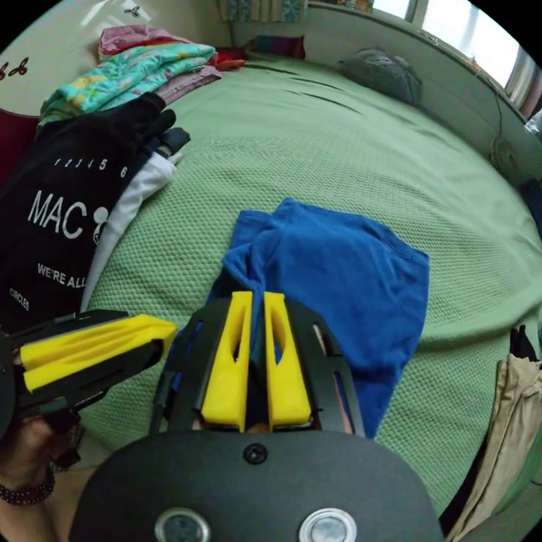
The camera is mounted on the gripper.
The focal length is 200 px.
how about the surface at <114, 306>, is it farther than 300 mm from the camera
Nope.
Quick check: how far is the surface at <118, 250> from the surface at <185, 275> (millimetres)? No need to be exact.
119
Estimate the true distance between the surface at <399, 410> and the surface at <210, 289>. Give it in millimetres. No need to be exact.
276
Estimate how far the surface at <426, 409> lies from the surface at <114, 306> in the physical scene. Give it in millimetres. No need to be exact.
438
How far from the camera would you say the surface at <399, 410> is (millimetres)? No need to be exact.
179
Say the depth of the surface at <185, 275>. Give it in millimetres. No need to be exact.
228
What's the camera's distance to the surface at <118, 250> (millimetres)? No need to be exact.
236
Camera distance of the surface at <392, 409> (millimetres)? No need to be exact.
180
